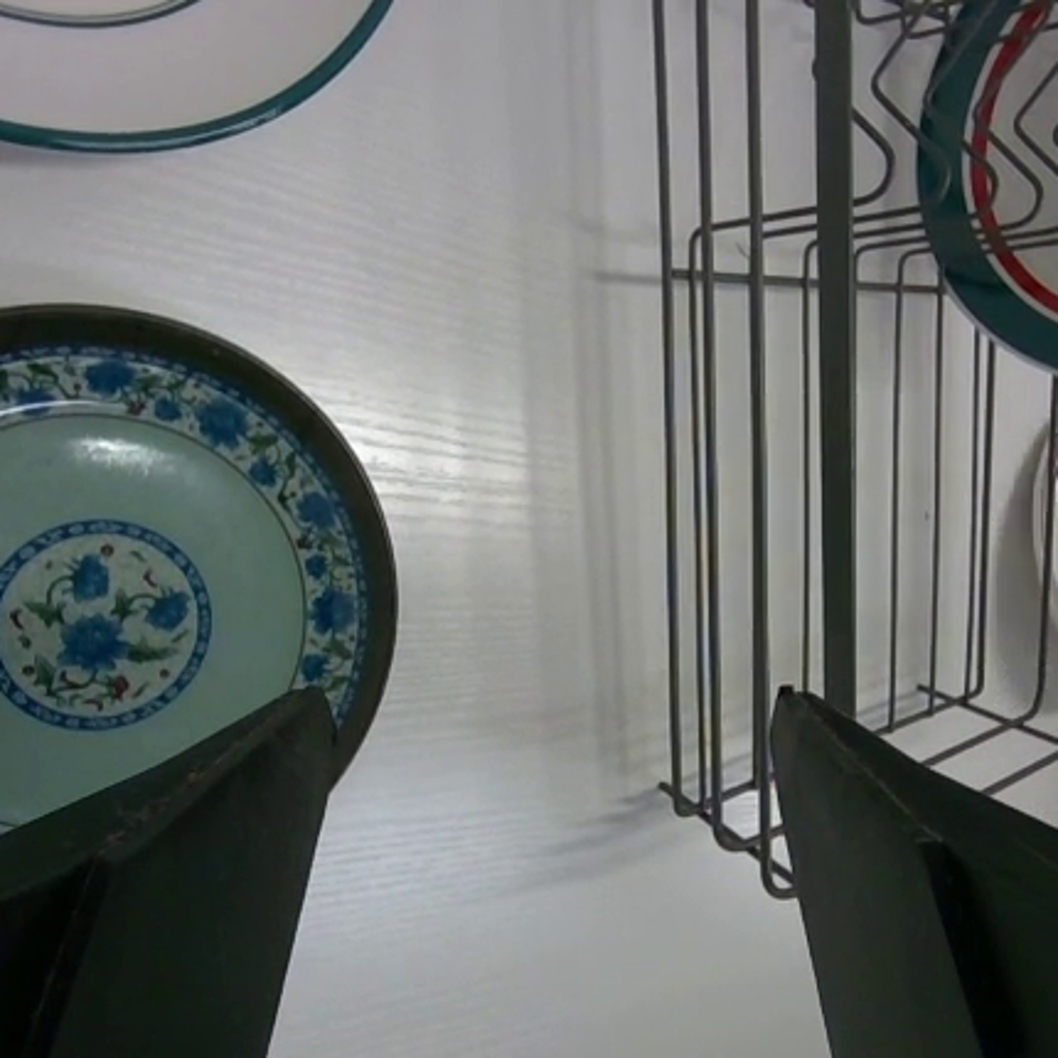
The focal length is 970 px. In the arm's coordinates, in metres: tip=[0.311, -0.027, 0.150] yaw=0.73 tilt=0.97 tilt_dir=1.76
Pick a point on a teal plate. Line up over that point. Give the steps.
Teal plate: at (84, 535)
Going straight down, the gripper lands at: (241, 625)
Error right in the image ≈ -0.038 m
Error up in the image ≈ 0.026 m
Image right, in the arm's axes = (cos(yaw), sin(yaw)) = (cos(0.73), sin(0.73)) = (0.745, 0.667)
Image up, in the arm's axes = (-sin(yaw), cos(yaw)) = (-0.667, 0.745)
Move = error right × image right + error up × image up = -0.038 × (0.745, 0.667) + 0.026 × (-0.667, 0.745) = (-0.046, -0.006) m
Goal = tip + move = (0.311, -0.027) + (-0.046, -0.006) = (0.265, -0.033) m
Distance to move = √((-0.046)² + (-0.006)²) = 0.046 m
Lined up already (within 0.02 m)? 0.046 ≥ 0.02, so no
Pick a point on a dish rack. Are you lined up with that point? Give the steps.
Dish rack: at (916, 640)
Going straight down, the gripper lands at: (241, 625)
Error right in the image ≈ 0.327 m
Error up in the image ≈ -0.034 m
Image right, in the arm's axes = (cos(yaw), sin(yaw)) = (cos(0.73), sin(0.73)) = (0.745, 0.667)
Image up, in the arm's axes = (-sin(yaw), cos(yaw)) = (-0.667, 0.745)
Move = error right × image right + error up × image up = 0.327 × (0.745, 0.667) + (-0.034) × (-0.667, 0.745) = (0.266, 0.193) m
Goal = tip + move = (0.311, -0.027) + (0.266, 0.193) = (0.577, 0.166) m
Distance to move = √(0.266² + 0.193²) = 0.329 m
Lined up (within 0.02 m)? 0.329 ≥ 0.02, so no
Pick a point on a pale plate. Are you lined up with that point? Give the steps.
Pale plate: at (84, 75)
Going straight down, the gripper lands at: (241, 625)
Error right in the image ≈ -0.034 m
Error up in the image ≈ 0.135 m
Image right, in the arm's axes = (cos(yaw), sin(yaw)) = (cos(0.73), sin(0.73)) = (0.745, 0.667)
Image up, in the arm's axes = (-sin(yaw), cos(yaw)) = (-0.667, 0.745)
Move = error right × image right + error up × image up = -0.034 × (0.745, 0.667) + 0.135 × (-0.667, 0.745) = (-0.115, 0.078) m
Goal = tip + move = (0.311, -0.027) + (-0.115, 0.078) = (0.196, 0.051) m
Distance to move = √((-0.115)² + 0.078²) = 0.139 m
Lined up (within 0.02 m)? 0.139 ≥ 0.02, so no
